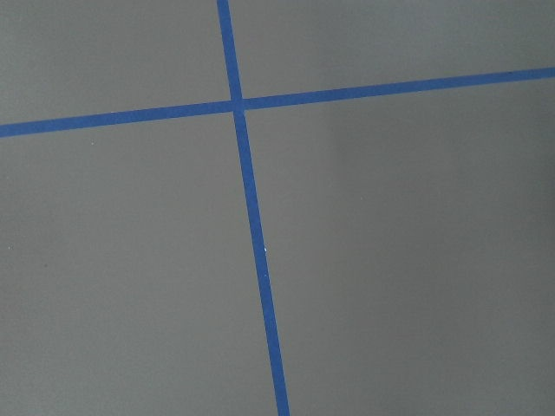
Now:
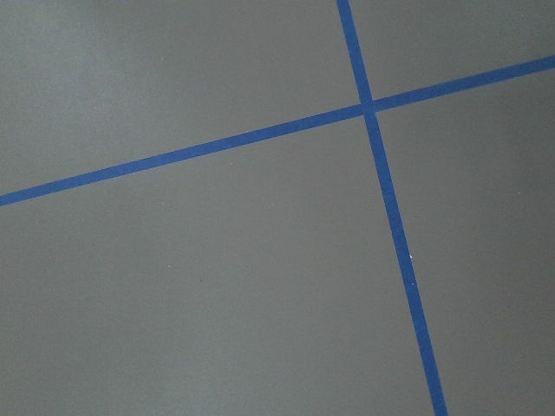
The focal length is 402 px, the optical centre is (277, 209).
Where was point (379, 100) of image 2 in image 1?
[248, 100]
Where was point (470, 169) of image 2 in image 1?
[323, 173]
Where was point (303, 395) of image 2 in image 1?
[150, 384]
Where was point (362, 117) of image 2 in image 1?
[231, 113]
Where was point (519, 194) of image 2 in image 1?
[361, 199]
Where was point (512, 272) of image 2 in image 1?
[350, 268]
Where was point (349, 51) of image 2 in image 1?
[223, 47]
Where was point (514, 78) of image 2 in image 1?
[366, 97]
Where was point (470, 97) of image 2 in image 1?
[328, 108]
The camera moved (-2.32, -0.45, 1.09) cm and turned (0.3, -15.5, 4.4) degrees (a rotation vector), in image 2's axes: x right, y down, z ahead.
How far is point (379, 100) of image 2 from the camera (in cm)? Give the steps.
In image 1: (248, 100)
Lens distortion: small
With the camera's turn undone = (248, 100) rotated by (-0.3, 15.5, -4.4) degrees = (349, 99)
Shift in x = 349 - 379 = -30 px
Pixels from centre = 349 - 277 = 72 px
Depth = (focal length * move right - pixels from centre * move ahead) / shift = (402 * (-2.32) - 72 * 1.09) / (-30) = (-932.64 - 78.48) / (-30) = -1011.12 / (-30) = 33.7 cm
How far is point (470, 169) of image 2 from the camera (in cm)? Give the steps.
In image 1: (323, 173)
Lens distortion: small
With the camera's turn undone = (323, 173) rotated by (-0.3, 15.5, -4.4) degrees = (436, 165)
Shift in x = 436 - 470 = -34 px
Pixels from centre = 436 - 277 = 159 px
Depth = (focal length * move right - pixels from centre * move ahead) / shift = (402 * (-2.32) - 159 * 1.09) / (-34) = (-932.64 - 173.31) / (-34) = -1105.95 / (-34) = 32.5 cm
